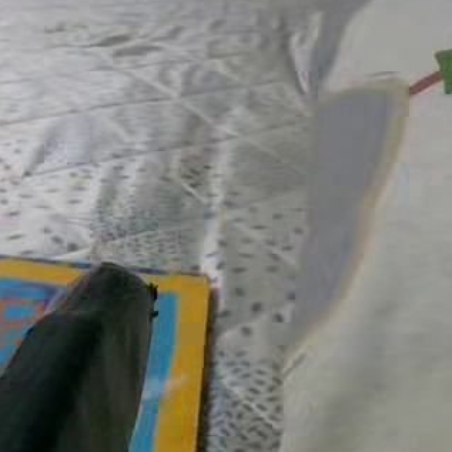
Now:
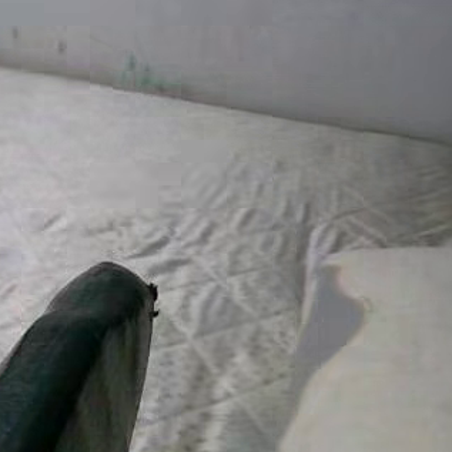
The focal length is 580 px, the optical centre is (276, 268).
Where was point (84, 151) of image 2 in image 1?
out of view
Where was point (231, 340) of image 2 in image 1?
[224, 98]
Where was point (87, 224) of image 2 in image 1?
[32, 25]
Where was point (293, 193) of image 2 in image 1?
[263, 10]
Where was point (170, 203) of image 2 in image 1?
[126, 14]
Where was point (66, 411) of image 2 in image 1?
on the gripper
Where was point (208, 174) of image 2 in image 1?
out of view
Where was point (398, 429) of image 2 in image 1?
out of view
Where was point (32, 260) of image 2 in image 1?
out of view
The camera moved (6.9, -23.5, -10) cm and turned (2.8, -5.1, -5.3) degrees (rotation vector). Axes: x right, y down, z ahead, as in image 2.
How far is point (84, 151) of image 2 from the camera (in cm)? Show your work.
In image 1: out of view, so can't triangulate
Estimated depth ≈ 110.5 cm
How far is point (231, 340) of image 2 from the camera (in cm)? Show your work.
In image 1: (224, 98)
Lens distortion: small
Without the rotation = (224, 98) rotated by (-2.8, 5.1, 5.3) degrees = (290, 127)
Parallax in y = 127 - 340 = -213 px
Pixels from centre = 127 - 268 = -141 px
Depth = (focal length × move down - pixels from centre × move ahead) / parallax = (580 × (-23.5) - (-141) × (-10)) / (-213) = (-13630 - 1410) / (-213) = -15040 / (-213) = 70.6 cm
